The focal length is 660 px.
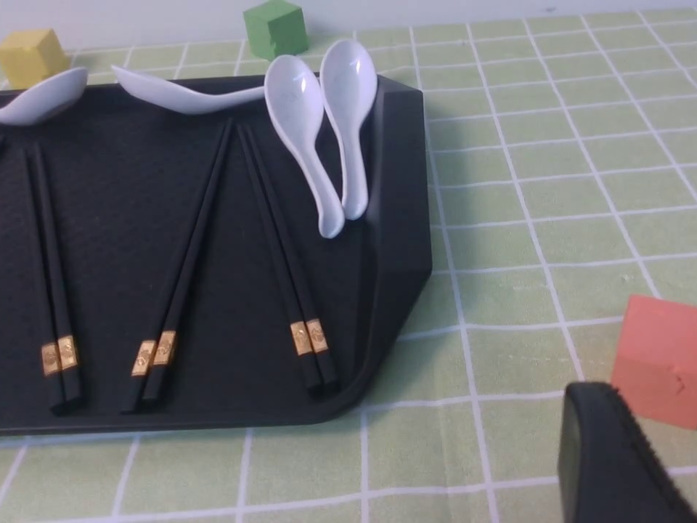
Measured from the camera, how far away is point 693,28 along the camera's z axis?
1.774ft

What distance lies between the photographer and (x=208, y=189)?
1.425 ft

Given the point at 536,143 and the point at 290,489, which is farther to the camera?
the point at 536,143

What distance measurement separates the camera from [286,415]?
29.2cm

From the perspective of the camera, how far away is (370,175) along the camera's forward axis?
16.32 inches

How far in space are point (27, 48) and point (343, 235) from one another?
34.1cm

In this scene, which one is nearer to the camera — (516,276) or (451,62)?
(516,276)

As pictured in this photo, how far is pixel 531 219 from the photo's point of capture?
15.20 inches

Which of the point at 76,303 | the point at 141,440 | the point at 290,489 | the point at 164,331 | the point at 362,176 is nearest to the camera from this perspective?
the point at 290,489

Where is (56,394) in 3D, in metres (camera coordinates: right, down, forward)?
(-0.135, 0.062, 0.318)

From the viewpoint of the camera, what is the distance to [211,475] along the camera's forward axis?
0.930ft

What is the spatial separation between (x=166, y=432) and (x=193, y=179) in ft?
0.65

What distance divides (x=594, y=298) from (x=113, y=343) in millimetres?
247

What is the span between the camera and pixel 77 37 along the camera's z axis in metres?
0.61

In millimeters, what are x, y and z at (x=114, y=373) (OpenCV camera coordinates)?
(-113, 54, 328)

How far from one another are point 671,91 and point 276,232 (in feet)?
1.02

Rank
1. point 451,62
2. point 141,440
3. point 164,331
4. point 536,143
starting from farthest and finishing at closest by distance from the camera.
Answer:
1. point 451,62
2. point 536,143
3. point 164,331
4. point 141,440

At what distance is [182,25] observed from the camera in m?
0.60

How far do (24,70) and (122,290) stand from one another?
0.960ft

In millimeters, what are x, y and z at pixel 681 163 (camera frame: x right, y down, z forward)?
(213, -63, 409)

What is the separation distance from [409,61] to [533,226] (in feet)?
0.78

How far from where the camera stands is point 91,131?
0.51 metres
